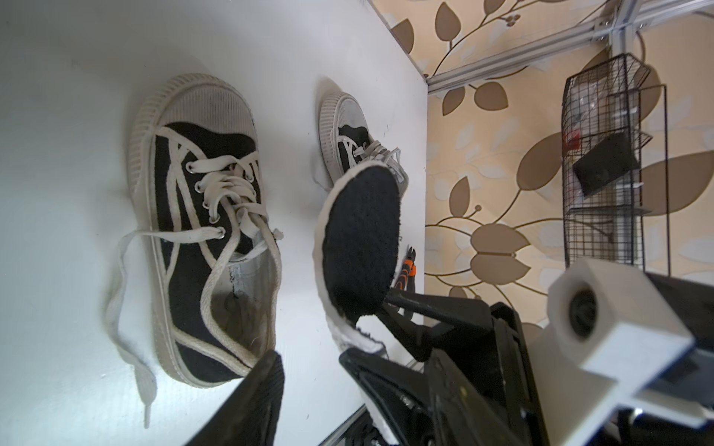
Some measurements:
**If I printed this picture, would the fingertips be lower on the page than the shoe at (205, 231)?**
yes

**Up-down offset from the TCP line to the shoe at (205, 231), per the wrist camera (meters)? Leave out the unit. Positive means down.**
-0.005

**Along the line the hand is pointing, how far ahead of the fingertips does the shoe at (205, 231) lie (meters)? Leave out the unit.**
0.090

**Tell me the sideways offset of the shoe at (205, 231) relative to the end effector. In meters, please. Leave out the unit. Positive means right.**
-0.105

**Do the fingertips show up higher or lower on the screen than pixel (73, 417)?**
higher

